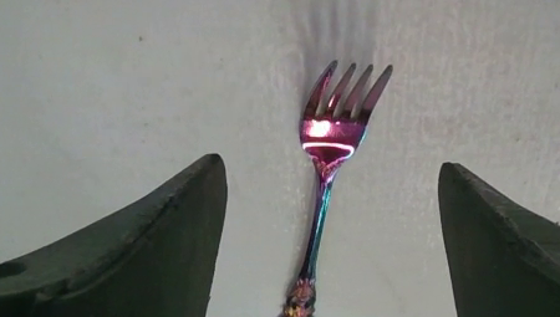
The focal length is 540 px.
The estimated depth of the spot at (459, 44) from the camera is 0.19 meters.
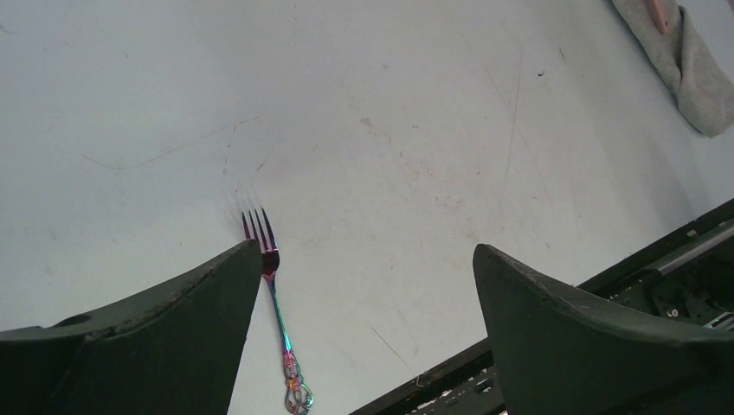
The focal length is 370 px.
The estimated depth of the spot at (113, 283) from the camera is 0.34 meters.
